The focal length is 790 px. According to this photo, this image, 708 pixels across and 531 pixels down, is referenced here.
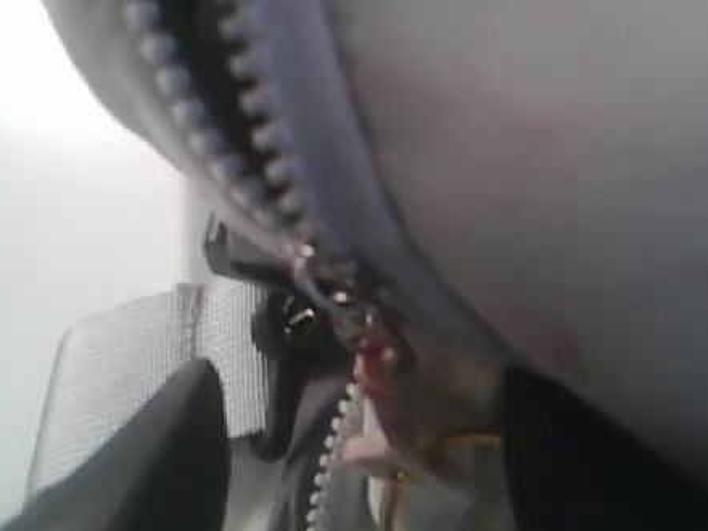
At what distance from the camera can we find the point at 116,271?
258 millimetres

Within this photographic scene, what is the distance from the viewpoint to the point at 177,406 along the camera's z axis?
10.1 cm

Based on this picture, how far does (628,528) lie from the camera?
0.244ft

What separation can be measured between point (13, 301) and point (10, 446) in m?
0.049

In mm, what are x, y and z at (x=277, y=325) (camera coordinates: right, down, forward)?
(-15, 12, 158)

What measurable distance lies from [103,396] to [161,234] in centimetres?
7.4

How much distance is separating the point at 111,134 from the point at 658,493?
0.235m

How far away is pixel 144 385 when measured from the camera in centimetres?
18.4

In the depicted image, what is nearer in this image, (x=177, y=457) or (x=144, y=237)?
(x=177, y=457)

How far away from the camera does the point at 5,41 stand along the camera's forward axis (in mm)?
315

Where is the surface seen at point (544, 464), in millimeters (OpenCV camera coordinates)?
(24, 25, 101)

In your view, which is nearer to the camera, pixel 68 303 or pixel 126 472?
pixel 126 472

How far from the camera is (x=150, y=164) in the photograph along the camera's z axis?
0.861 ft

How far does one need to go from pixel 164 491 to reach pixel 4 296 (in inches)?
8.49

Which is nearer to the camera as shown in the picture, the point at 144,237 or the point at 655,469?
the point at 655,469

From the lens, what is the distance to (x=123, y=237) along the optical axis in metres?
0.260

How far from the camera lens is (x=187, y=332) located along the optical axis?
0.180 meters

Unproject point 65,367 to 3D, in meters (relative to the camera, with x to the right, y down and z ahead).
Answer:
(-0.074, 0.026, 0.205)

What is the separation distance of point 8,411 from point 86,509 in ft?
0.675

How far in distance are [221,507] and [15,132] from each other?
22.9 centimetres

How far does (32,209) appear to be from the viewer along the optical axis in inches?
11.17
